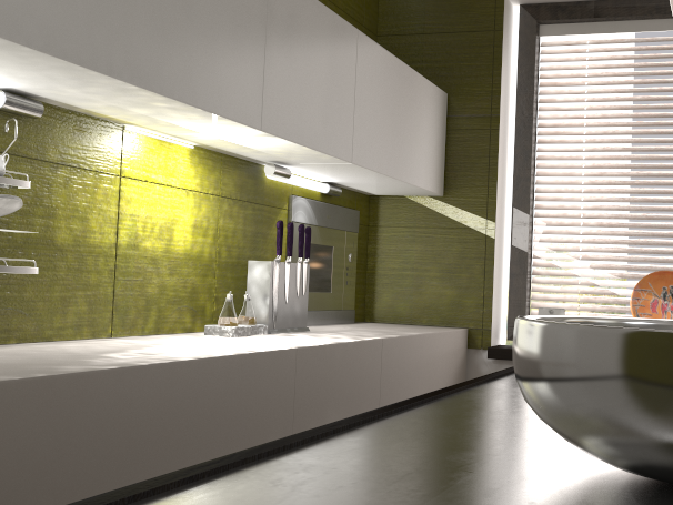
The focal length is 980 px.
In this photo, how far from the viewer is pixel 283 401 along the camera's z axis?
7.88ft

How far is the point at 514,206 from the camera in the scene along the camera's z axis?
416cm

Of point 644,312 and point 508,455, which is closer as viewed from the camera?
point 508,455

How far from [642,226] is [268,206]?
162 cm

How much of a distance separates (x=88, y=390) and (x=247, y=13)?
113cm

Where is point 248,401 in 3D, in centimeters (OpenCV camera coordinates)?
(-20, 33, 223)

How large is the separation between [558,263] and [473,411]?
3238 millimetres

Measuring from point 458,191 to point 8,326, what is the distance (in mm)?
2312

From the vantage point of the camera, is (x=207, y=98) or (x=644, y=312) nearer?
(x=207, y=98)

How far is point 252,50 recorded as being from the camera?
97.2 inches

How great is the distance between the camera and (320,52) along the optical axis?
286 cm

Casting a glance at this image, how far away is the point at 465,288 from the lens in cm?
406

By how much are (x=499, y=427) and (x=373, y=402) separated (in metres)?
2.14

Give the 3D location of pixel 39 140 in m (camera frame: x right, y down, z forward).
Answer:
(-0.67, -0.25, 2.25)

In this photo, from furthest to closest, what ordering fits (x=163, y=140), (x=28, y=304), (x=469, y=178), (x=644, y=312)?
(x=469, y=178) → (x=163, y=140) → (x=644, y=312) → (x=28, y=304)

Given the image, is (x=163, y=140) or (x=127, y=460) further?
(x=163, y=140)

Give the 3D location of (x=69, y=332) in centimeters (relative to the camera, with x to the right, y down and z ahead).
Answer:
(-63, 19, 237)

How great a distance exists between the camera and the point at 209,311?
299 cm

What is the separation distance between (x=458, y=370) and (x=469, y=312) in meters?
0.27

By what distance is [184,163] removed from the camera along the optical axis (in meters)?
2.83

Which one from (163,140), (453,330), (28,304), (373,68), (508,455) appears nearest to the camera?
(508,455)

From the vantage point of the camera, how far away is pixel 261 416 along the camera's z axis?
2.29m

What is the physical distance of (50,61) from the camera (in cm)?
181
